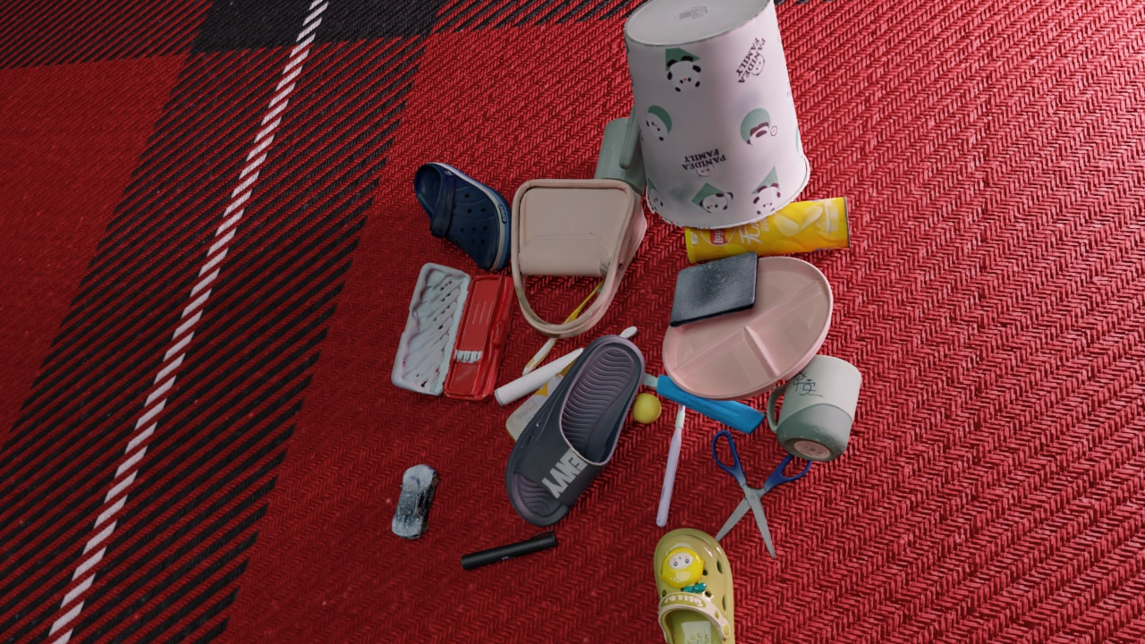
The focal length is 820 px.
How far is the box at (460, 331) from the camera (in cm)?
121.8
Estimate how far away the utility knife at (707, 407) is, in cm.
105.7
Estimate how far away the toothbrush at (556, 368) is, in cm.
115.3
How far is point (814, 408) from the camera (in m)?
0.946
